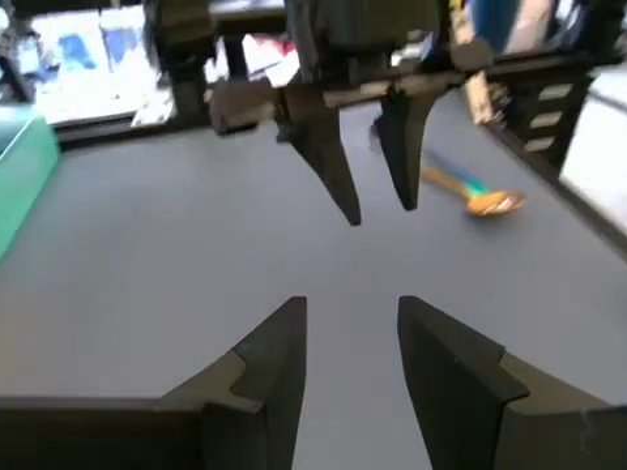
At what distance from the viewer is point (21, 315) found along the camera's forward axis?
34.6cm

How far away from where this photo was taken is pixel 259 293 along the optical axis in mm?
343

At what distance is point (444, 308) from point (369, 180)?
18.5 cm

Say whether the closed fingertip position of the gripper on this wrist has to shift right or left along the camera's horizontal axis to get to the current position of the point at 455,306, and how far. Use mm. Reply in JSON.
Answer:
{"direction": "right", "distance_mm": 96}

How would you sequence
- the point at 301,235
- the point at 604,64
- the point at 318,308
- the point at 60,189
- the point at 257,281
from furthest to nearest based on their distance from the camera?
the point at 604,64 → the point at 60,189 → the point at 301,235 → the point at 257,281 → the point at 318,308

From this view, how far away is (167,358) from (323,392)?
0.115m

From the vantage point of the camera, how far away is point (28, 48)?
2.074m

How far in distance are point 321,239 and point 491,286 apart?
0.148 m

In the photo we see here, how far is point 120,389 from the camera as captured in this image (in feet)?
0.933

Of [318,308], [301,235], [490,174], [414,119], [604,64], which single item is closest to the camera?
[414,119]

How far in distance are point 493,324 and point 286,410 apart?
0.265 meters

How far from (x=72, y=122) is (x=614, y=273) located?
2.212ft

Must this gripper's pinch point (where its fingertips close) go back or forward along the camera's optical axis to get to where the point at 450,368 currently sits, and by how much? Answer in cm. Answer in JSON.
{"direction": "back", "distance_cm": 3.5}

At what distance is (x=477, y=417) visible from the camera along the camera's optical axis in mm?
65

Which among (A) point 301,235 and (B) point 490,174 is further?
(B) point 490,174

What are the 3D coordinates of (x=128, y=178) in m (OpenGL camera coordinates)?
(-0.222, 0.068, -0.505)

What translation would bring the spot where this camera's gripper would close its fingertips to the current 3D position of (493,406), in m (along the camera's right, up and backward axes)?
(0.016, -0.005, 0.048)

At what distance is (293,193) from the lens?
17.66 inches

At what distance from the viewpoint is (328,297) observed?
0.334 metres

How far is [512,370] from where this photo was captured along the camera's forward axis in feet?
0.221

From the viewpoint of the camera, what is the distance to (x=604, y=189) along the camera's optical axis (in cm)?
178.2

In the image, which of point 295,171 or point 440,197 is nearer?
point 440,197

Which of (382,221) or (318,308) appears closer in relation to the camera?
(318,308)

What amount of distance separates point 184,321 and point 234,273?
6.0 cm

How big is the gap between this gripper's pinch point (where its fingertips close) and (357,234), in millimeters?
283

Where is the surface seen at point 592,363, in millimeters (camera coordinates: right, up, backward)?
(180, -83, -270)

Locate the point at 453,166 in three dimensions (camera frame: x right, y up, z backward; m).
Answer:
(0.154, 0.075, -0.465)
